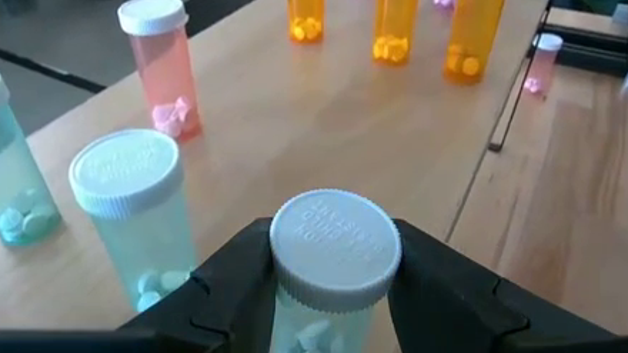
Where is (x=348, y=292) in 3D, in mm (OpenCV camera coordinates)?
(6, 21, 86)

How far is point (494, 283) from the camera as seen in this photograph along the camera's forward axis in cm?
7.5

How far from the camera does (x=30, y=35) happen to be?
2.46 m

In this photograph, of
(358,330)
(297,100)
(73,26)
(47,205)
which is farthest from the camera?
(73,26)

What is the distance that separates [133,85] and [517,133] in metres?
0.37

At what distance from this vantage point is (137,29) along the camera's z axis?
0.589 feet

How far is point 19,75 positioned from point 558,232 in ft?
8.08

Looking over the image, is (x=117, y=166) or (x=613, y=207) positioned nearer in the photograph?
(x=117, y=166)

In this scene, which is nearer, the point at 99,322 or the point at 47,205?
the point at 99,322

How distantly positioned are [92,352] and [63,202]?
17.6 cm

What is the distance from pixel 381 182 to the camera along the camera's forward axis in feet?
0.65

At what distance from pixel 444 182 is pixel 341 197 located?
10.8cm

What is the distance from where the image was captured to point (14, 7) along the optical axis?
275.0 cm

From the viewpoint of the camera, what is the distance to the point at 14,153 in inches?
6.02

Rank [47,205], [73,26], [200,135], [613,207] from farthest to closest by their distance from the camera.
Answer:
[73,26], [613,207], [200,135], [47,205]

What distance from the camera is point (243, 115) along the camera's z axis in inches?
9.16

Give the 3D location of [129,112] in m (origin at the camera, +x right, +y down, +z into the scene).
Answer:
(-0.096, -0.033, 0.235)

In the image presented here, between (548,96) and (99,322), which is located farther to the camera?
(548,96)

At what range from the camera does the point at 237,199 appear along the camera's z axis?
18.8 centimetres

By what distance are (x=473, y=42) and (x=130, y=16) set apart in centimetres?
17.1

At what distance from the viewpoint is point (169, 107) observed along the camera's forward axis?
0.21 m

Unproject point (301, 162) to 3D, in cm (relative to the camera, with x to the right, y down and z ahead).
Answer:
(-0.6, -0.7, 20.6)

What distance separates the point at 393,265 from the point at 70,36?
9.313 feet
